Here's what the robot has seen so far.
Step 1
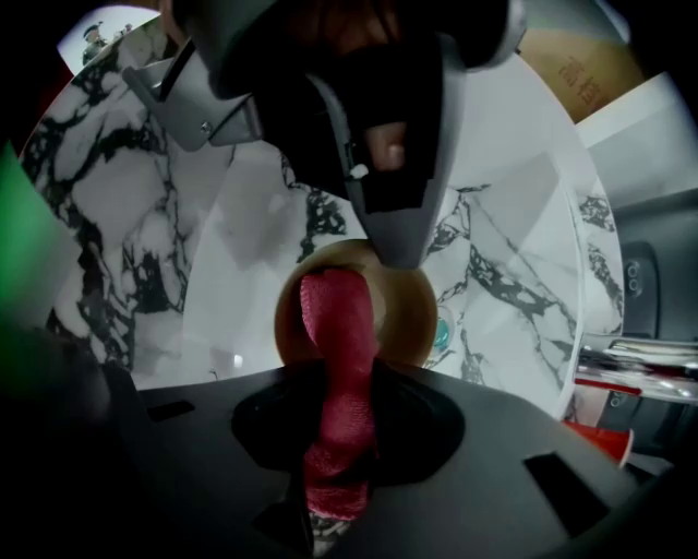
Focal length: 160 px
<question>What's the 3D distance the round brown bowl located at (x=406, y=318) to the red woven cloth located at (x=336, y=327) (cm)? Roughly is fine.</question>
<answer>around 7 centimetres</answer>
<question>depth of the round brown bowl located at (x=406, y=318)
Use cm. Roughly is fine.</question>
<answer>around 14 centimetres</answer>
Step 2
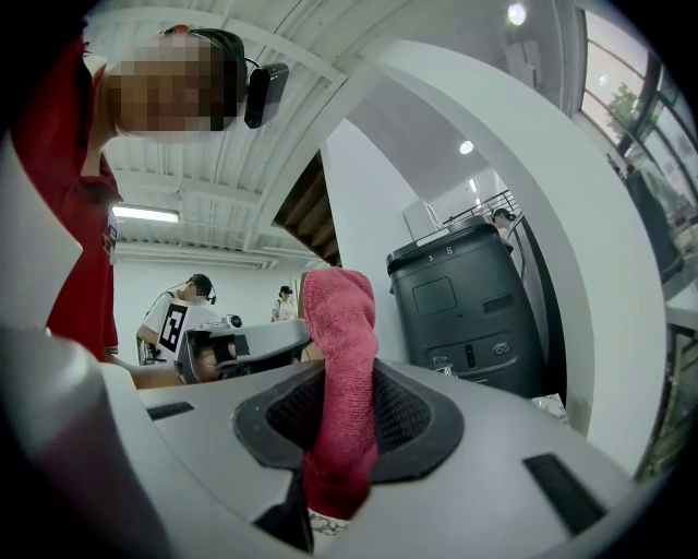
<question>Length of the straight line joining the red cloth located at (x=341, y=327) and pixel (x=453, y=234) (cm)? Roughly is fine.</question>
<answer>around 63 centimetres</answer>
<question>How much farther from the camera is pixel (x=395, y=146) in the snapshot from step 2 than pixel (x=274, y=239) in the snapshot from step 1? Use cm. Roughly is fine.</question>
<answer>228 centimetres</answer>
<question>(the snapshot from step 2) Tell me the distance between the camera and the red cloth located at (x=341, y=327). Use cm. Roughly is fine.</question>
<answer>around 10 centimetres</answer>
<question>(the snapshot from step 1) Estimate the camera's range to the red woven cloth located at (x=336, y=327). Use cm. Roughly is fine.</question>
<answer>around 9 centimetres</answer>
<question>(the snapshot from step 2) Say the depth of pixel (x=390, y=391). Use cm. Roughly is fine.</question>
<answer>around 8 centimetres</answer>
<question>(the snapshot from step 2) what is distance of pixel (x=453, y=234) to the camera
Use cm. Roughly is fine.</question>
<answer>around 55 centimetres</answer>
